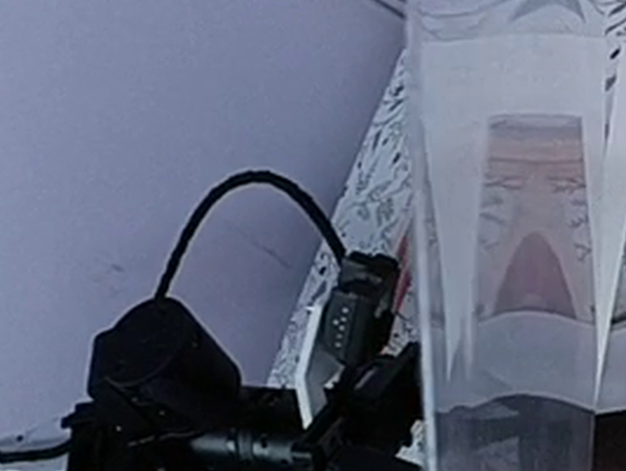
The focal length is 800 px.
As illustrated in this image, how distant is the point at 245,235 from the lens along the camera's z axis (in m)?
0.964

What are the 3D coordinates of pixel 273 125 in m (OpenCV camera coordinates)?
(-0.049, -0.132, 0.961)

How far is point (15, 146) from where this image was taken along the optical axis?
33.48 inches

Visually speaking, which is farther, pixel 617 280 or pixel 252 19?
pixel 252 19

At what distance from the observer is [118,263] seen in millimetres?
908

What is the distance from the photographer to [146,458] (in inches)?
17.96

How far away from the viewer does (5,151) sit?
2.783 ft

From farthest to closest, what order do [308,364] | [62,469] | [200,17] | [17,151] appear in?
[200,17], [17,151], [62,469], [308,364]

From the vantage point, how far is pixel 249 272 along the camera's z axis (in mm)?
969

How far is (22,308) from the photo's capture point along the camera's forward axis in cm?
86.9

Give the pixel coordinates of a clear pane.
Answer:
[502, 336]

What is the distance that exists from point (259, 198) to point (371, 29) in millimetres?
257

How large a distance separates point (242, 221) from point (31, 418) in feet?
1.124

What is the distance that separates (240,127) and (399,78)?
0.196 metres

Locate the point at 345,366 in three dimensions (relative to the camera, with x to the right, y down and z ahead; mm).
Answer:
(17, 68, 409)

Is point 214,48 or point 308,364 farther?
point 214,48

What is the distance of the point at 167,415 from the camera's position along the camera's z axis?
418mm

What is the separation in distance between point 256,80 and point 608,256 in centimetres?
55.1
